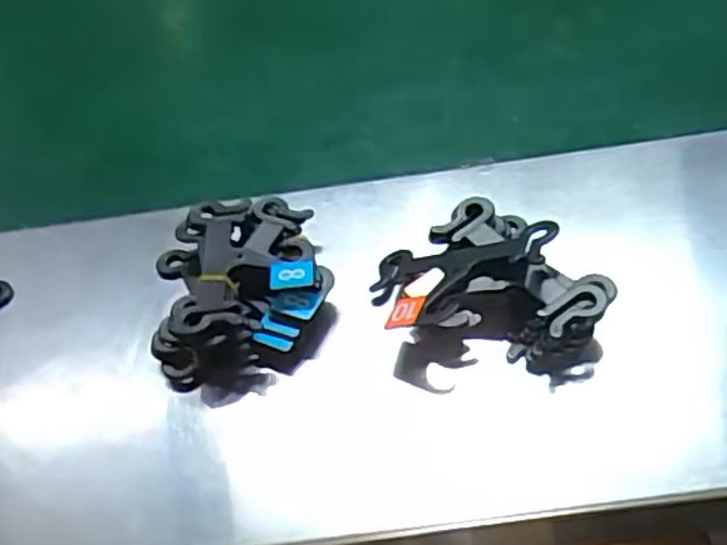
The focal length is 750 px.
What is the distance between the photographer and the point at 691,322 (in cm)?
51.0

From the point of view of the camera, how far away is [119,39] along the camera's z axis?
1.336 meters

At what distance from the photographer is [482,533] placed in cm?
32.6

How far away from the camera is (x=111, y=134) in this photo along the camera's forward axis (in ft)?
4.981

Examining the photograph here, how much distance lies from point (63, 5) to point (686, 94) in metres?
1.122

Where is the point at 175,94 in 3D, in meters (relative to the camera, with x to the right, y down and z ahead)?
(-0.333, -0.312, 1.351)

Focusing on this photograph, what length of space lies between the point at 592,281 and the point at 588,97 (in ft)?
0.953

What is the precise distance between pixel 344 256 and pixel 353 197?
0.039m

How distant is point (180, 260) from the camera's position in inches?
17.79

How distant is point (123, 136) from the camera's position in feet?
4.787

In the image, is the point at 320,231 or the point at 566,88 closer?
the point at 320,231

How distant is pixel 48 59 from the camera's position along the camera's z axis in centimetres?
145.2

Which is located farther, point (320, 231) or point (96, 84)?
point (96, 84)

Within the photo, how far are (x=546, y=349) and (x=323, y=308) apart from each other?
0.124 metres

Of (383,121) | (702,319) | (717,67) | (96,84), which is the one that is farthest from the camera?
(96,84)

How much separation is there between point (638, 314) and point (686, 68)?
23.9 centimetres

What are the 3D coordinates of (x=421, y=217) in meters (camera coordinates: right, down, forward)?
(0.035, -0.032, 0.455)

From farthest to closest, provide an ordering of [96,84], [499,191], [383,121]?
[96,84], [383,121], [499,191]

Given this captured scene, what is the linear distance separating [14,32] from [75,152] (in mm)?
241

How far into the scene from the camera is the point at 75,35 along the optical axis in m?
1.415

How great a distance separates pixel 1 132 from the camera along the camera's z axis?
5.133 ft

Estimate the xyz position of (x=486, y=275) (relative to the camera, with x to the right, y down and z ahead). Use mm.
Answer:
(63, 2, 384)
